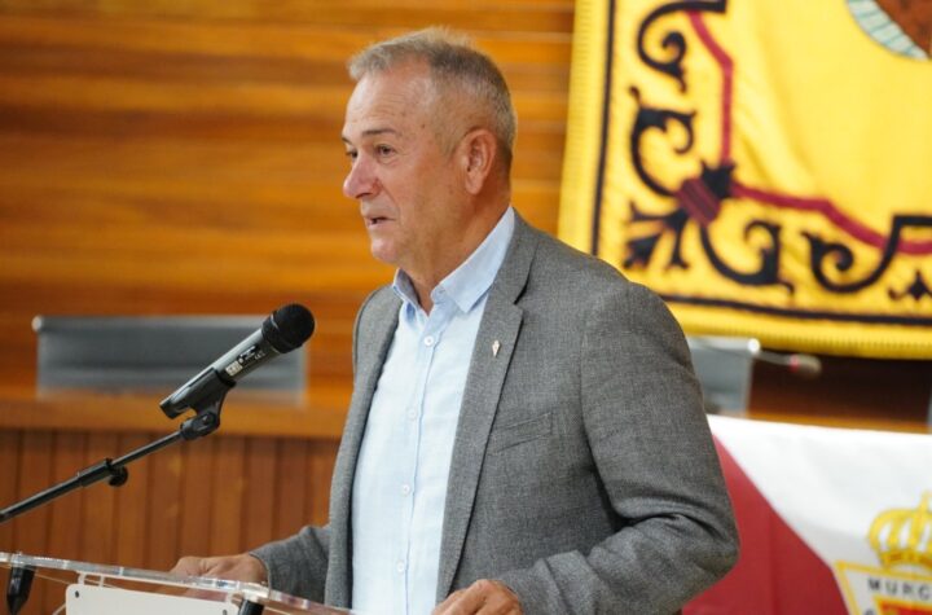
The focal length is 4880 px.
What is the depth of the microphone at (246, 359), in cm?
479.9
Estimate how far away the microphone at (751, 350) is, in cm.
692.3
